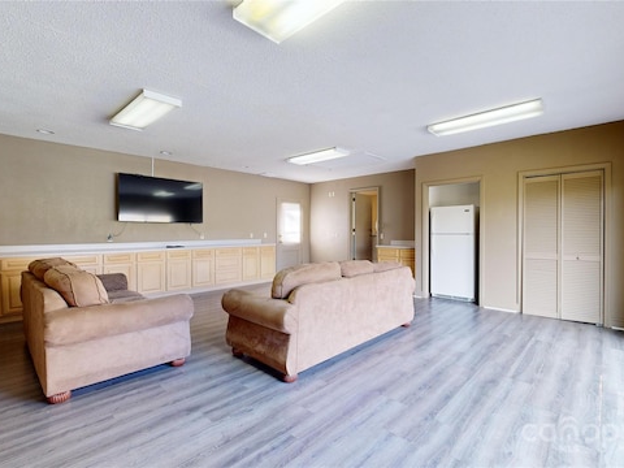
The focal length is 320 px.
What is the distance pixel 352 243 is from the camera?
7.76 m

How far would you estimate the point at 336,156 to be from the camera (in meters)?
5.38

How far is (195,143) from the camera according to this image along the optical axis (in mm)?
4898

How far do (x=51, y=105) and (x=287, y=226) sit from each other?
5283 millimetres

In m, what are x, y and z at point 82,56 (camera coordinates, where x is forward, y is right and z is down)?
(2.50, -1.68, -1.31)

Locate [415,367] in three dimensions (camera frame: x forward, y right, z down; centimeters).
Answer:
(274, 92, 117)

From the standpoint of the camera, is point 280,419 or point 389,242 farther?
point 389,242

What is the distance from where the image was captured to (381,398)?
226 centimetres

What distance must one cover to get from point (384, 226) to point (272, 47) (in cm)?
532

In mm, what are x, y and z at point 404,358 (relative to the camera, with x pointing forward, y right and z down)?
(2941, 884, 1166)

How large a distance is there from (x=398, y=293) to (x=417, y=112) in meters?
2.03

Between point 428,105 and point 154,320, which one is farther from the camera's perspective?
point 428,105

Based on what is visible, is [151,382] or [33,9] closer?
[33,9]

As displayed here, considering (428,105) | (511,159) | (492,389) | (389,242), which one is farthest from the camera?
(389,242)

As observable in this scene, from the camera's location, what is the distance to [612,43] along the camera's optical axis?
6.79 ft

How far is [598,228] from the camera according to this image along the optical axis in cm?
369

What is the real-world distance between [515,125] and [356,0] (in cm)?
296

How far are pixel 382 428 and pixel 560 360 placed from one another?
2021mm

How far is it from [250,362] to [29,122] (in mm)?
3928

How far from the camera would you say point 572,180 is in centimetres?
387

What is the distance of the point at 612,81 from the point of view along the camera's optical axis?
2.58 m

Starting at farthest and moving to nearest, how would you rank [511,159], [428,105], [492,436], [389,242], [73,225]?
[389,242]
[73,225]
[511,159]
[428,105]
[492,436]

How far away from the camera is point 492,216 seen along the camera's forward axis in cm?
454
